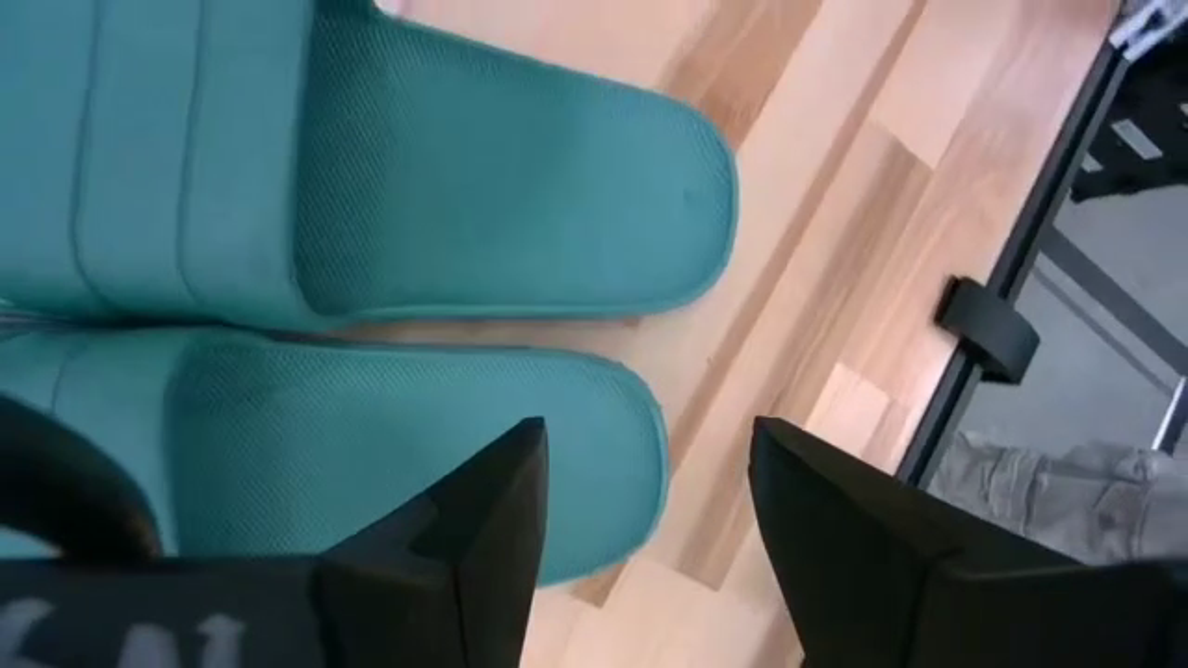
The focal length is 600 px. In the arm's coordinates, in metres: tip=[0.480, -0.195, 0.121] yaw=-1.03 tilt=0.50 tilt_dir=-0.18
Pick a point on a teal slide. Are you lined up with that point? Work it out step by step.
Teal slide: at (279, 436)
Where the gripper would land: (535, 403)
Offset right in the image ≈ -0.076 m
Offset up in the image ≈ -0.008 m
Image right, in the arm's axes = (cos(yaw), sin(yaw)) = (cos(-1.03), sin(-1.03)) = (0.515, -0.857)
Image up, in the arm's axes = (-sin(yaw), cos(yaw)) = (0.857, 0.515)
Move = offset right × image right + offset up × image up = -0.076 × (0.515, -0.857) + (-0.008) × (0.857, 0.515) = (-0.046, 0.061) m
Target = tip + move = (0.480, -0.195) + (-0.046, 0.061) = (0.434, -0.134) m
Length of the move = √((-0.046)² + 0.061²) = 0.076 m
Lined up (within 0.02 m)? 0.076 ≥ 0.02, so no
